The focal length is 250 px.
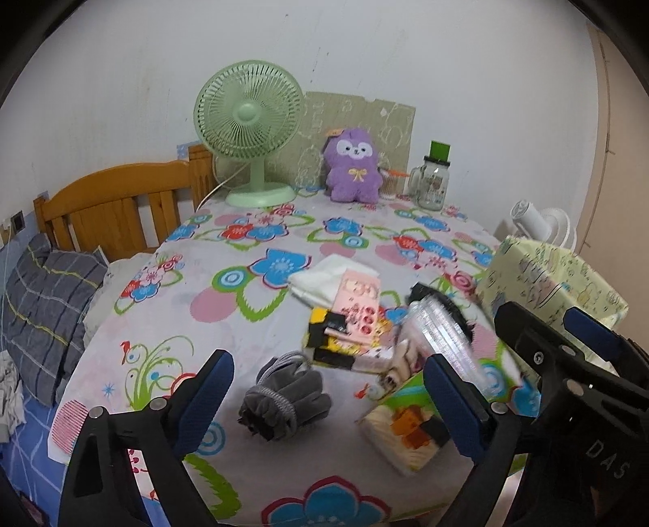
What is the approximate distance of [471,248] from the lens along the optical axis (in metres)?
0.43

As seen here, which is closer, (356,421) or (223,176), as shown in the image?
(356,421)

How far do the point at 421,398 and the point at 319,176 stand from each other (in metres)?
0.65

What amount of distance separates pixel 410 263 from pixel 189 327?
303 mm

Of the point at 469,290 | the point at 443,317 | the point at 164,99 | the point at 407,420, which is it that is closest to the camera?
the point at 407,420

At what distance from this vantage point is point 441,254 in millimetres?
392

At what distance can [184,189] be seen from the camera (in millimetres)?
619

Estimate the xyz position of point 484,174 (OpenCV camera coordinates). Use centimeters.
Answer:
(53.8, -37.6, 67.7)

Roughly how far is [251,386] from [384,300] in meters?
0.17

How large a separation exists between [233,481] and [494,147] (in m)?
1.00

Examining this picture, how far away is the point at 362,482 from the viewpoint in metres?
0.12

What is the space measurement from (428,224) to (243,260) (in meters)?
0.39

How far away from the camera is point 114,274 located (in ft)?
1.51

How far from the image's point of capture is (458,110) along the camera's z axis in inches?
21.76

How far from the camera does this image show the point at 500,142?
604 mm

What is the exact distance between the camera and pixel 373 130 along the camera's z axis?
597mm

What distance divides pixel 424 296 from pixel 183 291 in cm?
27.4

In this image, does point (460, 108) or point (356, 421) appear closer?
point (356, 421)

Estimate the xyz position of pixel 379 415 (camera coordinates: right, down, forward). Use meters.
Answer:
(0.034, 0.086, 0.144)

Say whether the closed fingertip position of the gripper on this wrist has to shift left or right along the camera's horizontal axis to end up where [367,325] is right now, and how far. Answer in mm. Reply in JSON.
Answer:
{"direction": "right", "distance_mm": 33}

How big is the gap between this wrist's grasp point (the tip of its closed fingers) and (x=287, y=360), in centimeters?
5.1

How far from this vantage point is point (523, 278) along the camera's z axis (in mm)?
201

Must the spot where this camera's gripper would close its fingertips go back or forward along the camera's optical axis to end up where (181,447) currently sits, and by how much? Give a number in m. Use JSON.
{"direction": "back", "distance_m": 0.074}

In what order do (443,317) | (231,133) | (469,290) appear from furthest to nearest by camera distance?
(231,133) → (469,290) → (443,317)

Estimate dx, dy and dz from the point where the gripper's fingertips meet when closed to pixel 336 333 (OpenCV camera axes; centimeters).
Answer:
(0.8, 0.5, 6.6)

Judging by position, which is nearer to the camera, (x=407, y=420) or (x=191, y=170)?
(x=407, y=420)

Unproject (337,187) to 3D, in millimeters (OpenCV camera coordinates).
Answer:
(24, -225, 558)
